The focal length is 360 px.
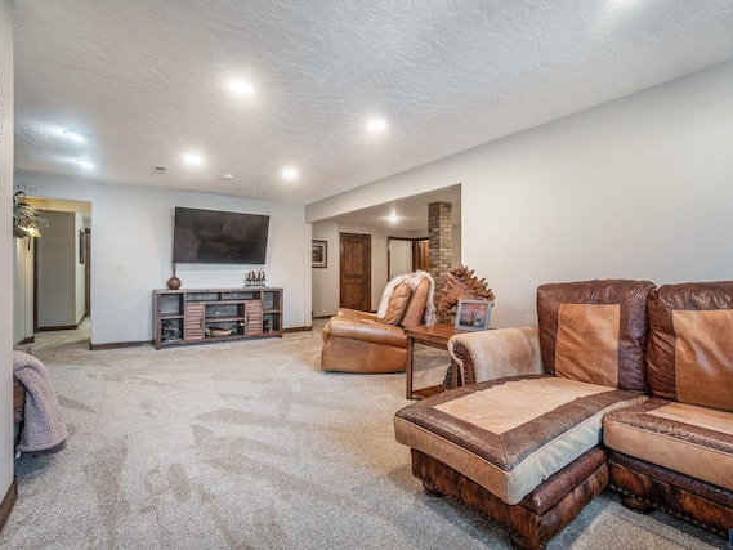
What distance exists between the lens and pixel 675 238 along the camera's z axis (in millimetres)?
2212

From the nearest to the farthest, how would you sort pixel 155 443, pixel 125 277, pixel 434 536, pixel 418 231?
pixel 434 536, pixel 155 443, pixel 125 277, pixel 418 231

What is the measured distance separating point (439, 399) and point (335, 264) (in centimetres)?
647

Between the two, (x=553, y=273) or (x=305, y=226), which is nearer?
(x=553, y=273)

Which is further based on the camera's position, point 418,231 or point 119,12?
point 418,231

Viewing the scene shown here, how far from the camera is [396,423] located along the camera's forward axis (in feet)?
5.43

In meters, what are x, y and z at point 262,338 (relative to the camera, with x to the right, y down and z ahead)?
(-1.68, 1.02, 5.80)

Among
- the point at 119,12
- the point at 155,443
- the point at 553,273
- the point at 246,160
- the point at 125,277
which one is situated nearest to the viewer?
the point at 119,12

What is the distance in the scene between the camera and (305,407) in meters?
2.79

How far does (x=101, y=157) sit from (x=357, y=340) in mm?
3374

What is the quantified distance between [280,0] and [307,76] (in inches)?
24.4

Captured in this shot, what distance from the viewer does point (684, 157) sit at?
7.11 feet

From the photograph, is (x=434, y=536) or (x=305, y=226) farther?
(x=305, y=226)

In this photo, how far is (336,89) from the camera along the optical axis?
237cm

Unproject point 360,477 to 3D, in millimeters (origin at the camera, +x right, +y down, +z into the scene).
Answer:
(-30, 1034, 1824)

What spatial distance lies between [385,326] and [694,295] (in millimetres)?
2443

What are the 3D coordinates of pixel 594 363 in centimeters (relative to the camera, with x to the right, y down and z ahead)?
(130, 50, 199)

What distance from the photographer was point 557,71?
83.6 inches

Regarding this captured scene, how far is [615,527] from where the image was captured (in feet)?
4.76

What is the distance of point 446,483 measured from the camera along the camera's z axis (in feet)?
4.99

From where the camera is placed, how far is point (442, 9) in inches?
63.9

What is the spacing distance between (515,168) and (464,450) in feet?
8.40

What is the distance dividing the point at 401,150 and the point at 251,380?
106 inches
